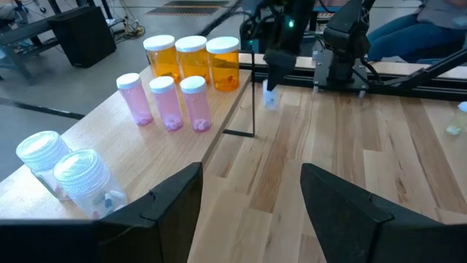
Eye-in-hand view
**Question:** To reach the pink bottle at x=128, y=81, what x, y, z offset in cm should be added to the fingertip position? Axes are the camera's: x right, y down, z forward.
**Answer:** [-13.1, -7.8, 15.8]

